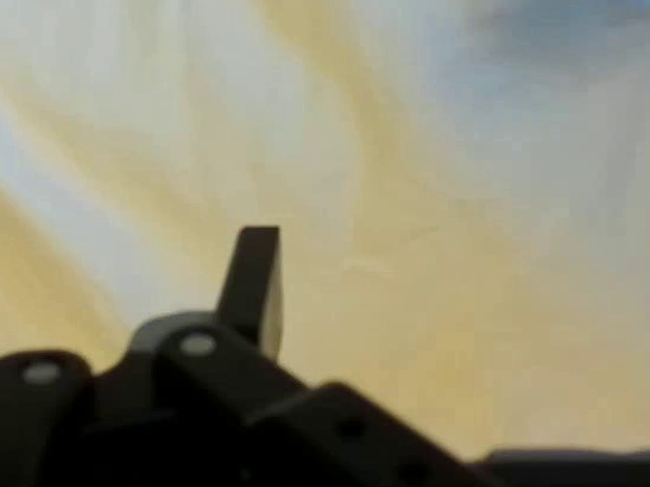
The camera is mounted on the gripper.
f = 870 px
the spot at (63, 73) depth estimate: 260 mm
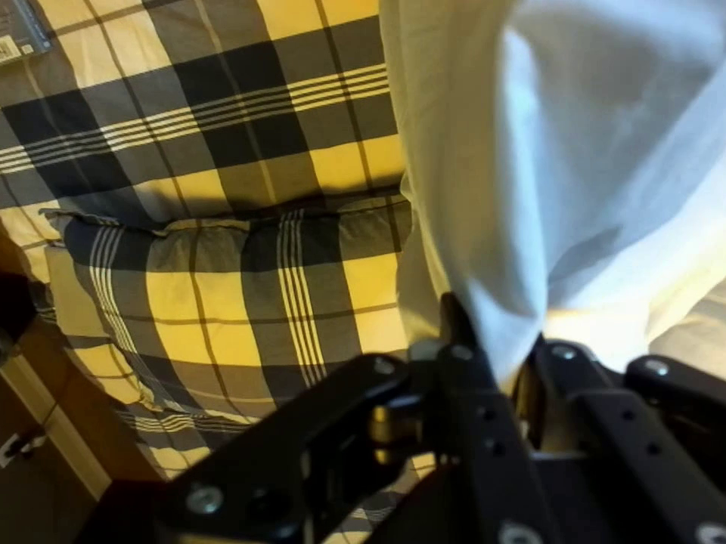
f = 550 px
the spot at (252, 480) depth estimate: 88 mm
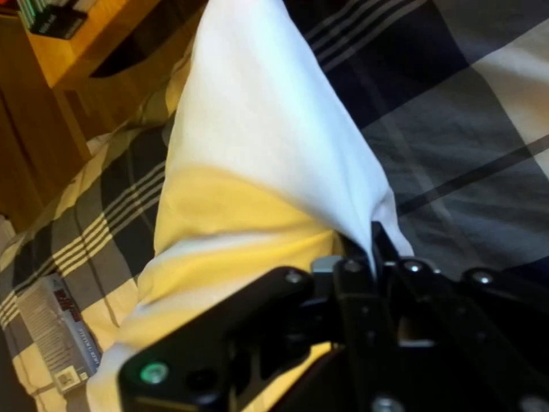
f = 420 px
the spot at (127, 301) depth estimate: 577 mm
